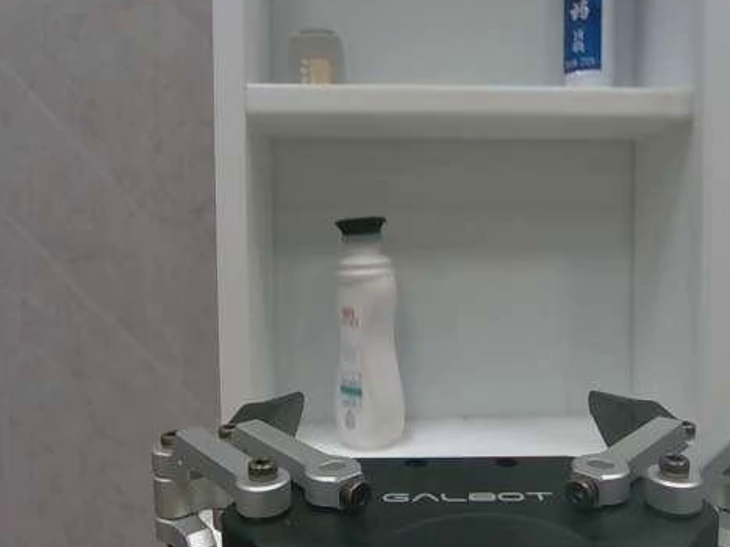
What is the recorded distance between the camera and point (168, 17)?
1.446 feet

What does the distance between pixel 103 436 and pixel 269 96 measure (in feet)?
0.932

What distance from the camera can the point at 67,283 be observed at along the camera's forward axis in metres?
0.457

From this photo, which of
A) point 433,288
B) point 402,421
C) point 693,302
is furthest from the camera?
point 433,288

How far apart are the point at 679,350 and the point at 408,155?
0.223m

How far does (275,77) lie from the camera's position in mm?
430

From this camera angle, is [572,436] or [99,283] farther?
[99,283]

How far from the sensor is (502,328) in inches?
17.59

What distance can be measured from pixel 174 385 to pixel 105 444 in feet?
0.220

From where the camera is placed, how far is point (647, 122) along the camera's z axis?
359mm

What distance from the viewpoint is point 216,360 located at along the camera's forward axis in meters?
0.458

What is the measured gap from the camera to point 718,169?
1.072 ft

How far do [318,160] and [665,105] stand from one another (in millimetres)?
231

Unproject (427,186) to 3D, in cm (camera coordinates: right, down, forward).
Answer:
(4.6, -6.3, 44.1)

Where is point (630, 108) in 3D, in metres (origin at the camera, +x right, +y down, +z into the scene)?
(0.155, -0.096, 0.343)

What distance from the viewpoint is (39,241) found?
1.494 ft
